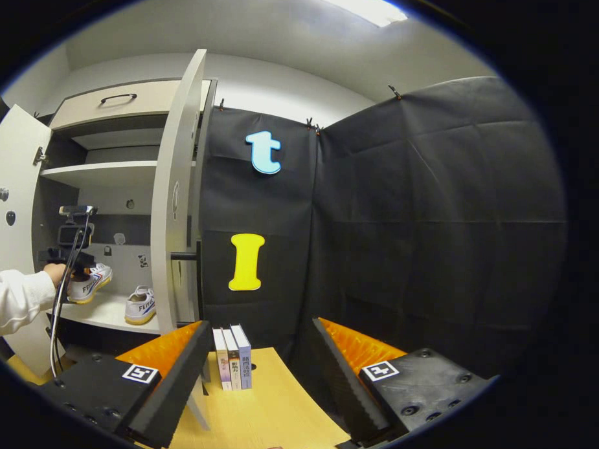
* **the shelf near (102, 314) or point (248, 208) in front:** shelf near (102, 314)
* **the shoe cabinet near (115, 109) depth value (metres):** 0.299
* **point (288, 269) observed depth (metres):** 1.163
